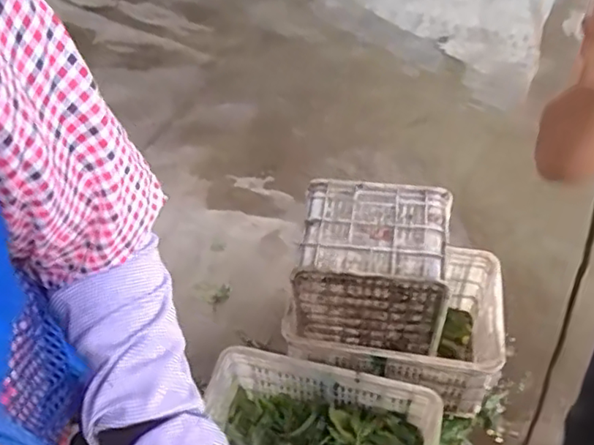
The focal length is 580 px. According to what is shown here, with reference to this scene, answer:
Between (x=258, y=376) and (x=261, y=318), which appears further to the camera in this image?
(x=261, y=318)

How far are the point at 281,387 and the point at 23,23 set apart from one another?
53.56 inches

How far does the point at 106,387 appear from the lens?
0.378m

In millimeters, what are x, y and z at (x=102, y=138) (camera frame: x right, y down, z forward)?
(-113, -49, 339)

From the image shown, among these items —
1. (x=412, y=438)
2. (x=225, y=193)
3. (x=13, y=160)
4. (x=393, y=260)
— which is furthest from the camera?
(x=225, y=193)

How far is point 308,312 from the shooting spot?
4.666ft

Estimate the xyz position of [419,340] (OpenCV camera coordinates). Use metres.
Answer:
(0.303, 0.292, 1.432)

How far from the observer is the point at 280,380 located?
148.5 cm

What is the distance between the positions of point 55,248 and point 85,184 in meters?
0.049

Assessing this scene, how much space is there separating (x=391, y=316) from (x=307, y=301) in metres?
0.202

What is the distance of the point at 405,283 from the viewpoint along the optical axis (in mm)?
1271

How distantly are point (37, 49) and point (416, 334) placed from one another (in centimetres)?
124.7

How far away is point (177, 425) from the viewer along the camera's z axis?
0.374 m

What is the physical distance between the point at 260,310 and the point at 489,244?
32.63 inches

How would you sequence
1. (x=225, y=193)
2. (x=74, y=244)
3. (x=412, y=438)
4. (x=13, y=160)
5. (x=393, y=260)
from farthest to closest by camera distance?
1. (x=225, y=193)
2. (x=412, y=438)
3. (x=393, y=260)
4. (x=74, y=244)
5. (x=13, y=160)

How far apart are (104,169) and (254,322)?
150.8 cm

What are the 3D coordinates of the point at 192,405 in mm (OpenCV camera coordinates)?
(-71, 124, 394)

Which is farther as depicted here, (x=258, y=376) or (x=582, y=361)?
(x=582, y=361)

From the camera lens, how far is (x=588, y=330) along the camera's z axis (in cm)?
171.4

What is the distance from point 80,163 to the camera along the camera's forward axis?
348 mm

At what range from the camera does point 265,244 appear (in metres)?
2.111

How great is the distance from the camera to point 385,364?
4.861 ft

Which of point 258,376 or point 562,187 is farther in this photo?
point 562,187
